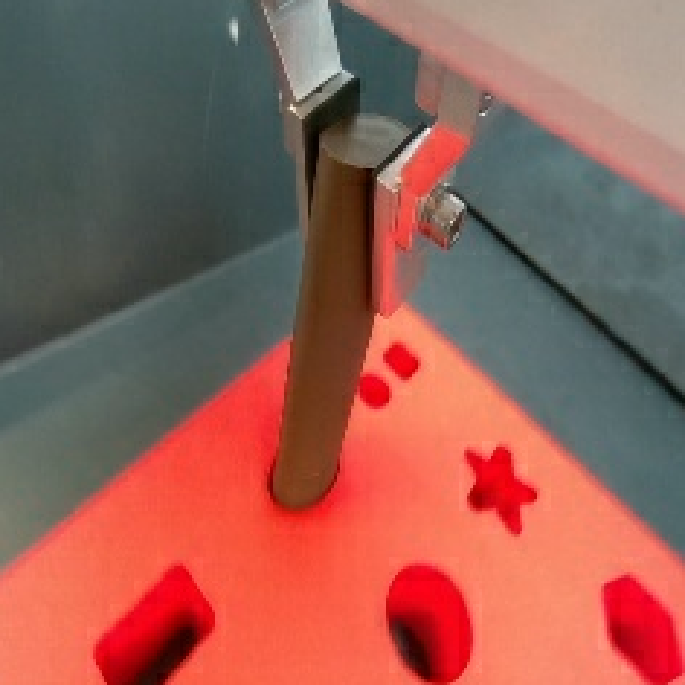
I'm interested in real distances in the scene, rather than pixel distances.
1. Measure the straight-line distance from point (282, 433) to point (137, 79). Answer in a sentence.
Point (282, 433) and point (137, 79) are 7.4 in apart.
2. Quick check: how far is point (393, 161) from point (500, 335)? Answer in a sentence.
From point (393, 161) to point (500, 335) it is 10.4 in.
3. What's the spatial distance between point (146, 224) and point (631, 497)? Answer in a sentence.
The distance from point (146, 224) to point (631, 497) is 13.4 in.
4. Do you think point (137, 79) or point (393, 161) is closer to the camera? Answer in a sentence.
Comparing how far point (137, 79) and point (393, 161) are from the camera, the nearer is point (393, 161).
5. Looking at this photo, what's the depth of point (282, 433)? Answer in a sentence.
The range from the camera to point (282, 433) is 7.1 in.
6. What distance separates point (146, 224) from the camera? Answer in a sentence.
Looking through the camera, point (146, 224) is about 11.3 in away.
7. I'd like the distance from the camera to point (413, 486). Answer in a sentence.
Point (413, 486) has a depth from the camera of 8.2 in.
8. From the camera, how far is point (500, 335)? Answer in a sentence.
Seen from the camera, point (500, 335) lies at a depth of 14.1 in.
